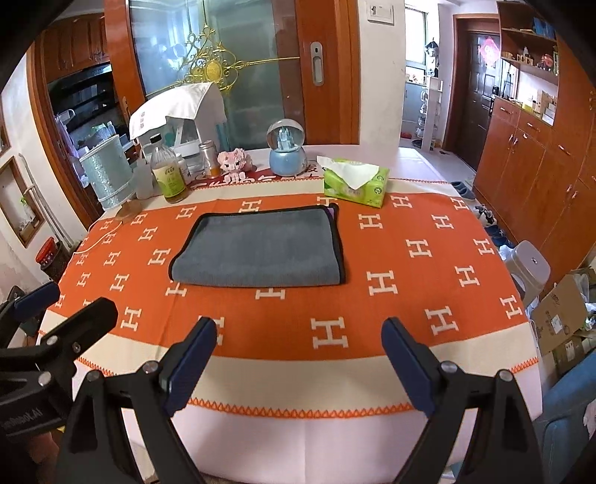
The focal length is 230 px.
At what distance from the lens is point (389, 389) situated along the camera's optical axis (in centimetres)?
23.6

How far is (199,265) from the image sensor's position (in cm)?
37.0

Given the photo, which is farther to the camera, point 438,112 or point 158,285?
point 438,112

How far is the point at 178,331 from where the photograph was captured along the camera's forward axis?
1.016 feet

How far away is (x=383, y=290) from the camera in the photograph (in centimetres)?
33.5

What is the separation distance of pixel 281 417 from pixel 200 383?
119 mm

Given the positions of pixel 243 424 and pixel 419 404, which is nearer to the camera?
pixel 419 404

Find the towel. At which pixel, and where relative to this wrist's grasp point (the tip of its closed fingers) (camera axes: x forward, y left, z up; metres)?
(260,247), offset (0.276, 0.069, 0.053)

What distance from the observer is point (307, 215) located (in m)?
0.448

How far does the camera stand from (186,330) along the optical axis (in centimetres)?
31.1

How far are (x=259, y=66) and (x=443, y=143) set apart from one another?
3.068m

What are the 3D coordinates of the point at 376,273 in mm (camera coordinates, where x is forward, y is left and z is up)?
(359, -127, -29)

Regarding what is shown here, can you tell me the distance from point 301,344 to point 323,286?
0.326 feet

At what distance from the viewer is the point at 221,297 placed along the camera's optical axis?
13.79 inches

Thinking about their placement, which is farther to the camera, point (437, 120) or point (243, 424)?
point (437, 120)

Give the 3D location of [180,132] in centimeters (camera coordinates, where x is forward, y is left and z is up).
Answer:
(57.2, 37.4, 39.1)

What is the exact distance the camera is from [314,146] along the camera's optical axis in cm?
74.2

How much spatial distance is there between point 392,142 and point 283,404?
2.842 feet
